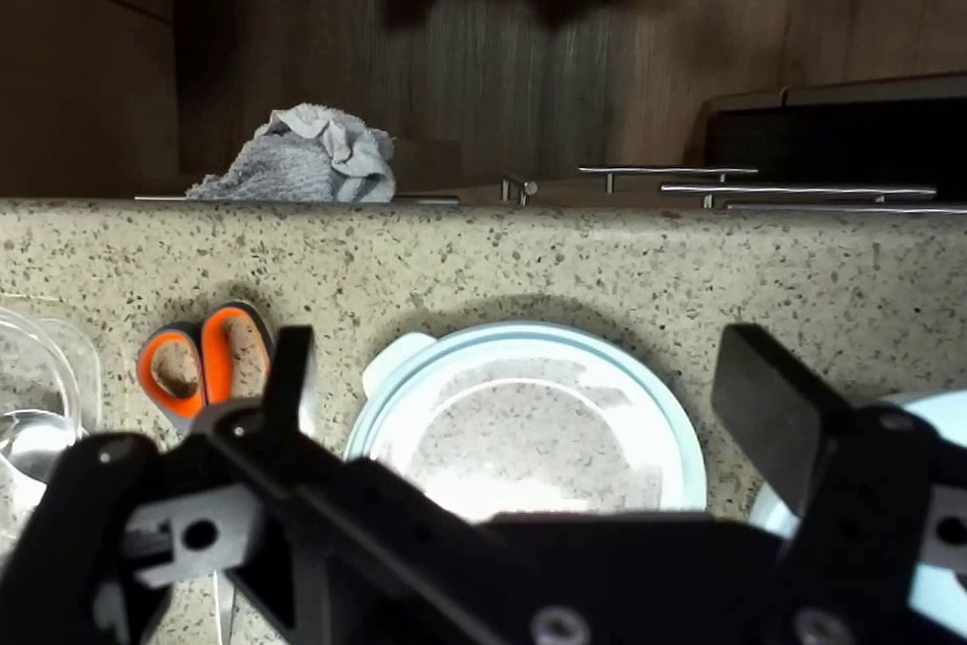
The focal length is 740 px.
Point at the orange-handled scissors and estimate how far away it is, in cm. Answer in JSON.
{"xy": [203, 342], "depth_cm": 38.0}
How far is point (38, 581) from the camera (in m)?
0.084
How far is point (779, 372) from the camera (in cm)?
13.6
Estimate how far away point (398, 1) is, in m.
1.161
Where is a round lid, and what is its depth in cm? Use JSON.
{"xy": [519, 418], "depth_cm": 39.1}
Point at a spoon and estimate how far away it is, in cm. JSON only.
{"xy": [27, 433], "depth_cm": 41.0}
